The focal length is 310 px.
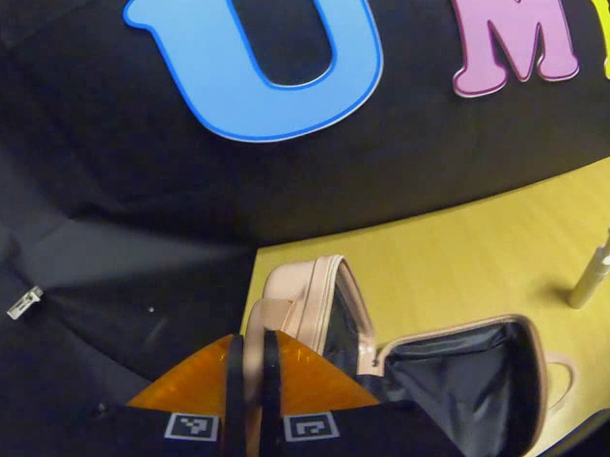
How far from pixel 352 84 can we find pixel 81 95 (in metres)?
0.427

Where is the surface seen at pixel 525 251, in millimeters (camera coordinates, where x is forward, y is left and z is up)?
(501, -439, -66)

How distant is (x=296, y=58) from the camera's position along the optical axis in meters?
0.370

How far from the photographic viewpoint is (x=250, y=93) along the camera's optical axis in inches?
15.68

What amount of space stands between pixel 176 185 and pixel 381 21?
45.7cm

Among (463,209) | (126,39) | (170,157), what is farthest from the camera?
(463,209)

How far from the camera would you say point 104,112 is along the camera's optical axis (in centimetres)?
38.7

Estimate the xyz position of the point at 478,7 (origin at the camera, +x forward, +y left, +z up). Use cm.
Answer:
(30.6, -29.6, 37.0)

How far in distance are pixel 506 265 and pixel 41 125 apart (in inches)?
35.62

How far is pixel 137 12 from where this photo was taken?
28.0cm

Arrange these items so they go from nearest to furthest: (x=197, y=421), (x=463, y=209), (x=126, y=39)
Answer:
1. (x=197, y=421)
2. (x=126, y=39)
3. (x=463, y=209)

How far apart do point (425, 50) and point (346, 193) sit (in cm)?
31.9

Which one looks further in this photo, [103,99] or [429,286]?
[429,286]

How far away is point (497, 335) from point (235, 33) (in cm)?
60.9

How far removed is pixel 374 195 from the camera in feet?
1.916

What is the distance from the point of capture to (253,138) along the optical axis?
455 mm

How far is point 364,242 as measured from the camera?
66.0cm

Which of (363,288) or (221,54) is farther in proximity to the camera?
(363,288)

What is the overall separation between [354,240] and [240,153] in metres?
0.329

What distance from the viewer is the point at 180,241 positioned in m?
0.635

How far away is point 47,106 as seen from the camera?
356 millimetres

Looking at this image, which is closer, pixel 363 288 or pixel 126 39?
pixel 126 39

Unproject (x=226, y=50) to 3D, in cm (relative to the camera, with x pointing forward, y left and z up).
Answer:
(34.7, 10.0, 27.0)
